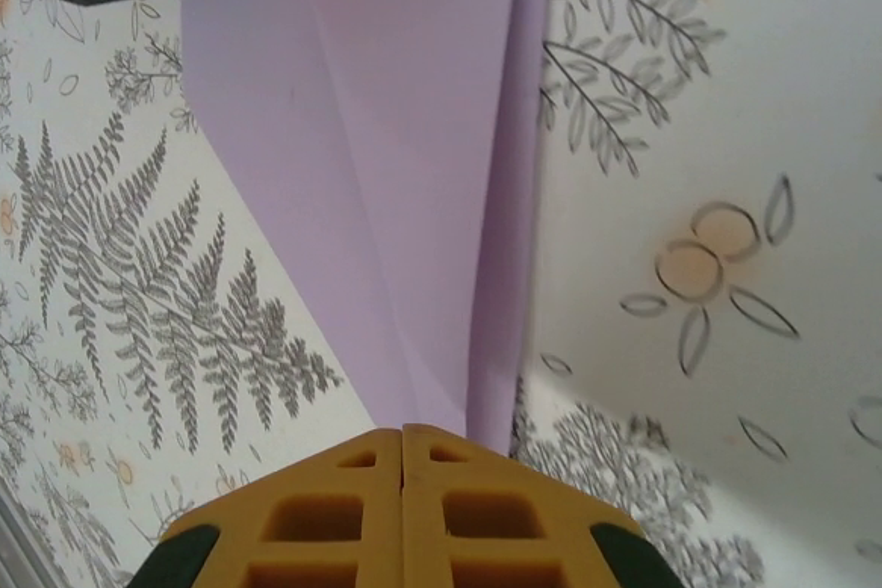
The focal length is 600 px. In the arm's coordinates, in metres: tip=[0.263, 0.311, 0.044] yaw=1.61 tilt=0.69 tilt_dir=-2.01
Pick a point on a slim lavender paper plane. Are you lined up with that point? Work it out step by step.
Slim lavender paper plane: at (345, 68)
Spot straight below the gripper: (487, 396)
Gap right in the image ≈ -0.034 m
Gap up in the image ≈ 0.063 m
Image right, in the arm's axes = (cos(yaw), sin(yaw)) = (cos(1.61), sin(1.61)) = (-0.039, 0.999)
Image up, in the arm's axes = (-sin(yaw), cos(yaw)) = (-0.999, -0.039)
Move = gap right × image right + gap up × image up = -0.034 × (-0.039, 0.999) + 0.063 × (-0.999, -0.039) = (-0.062, -0.036) m
Goal = tip + move = (0.263, 0.311) + (-0.062, -0.036) = (0.201, 0.275) m
Length of the move = √((-0.062)² + (-0.036)²) = 0.072 m
Lined up (within 0.02 m)? 0.072 ≥ 0.02, so no
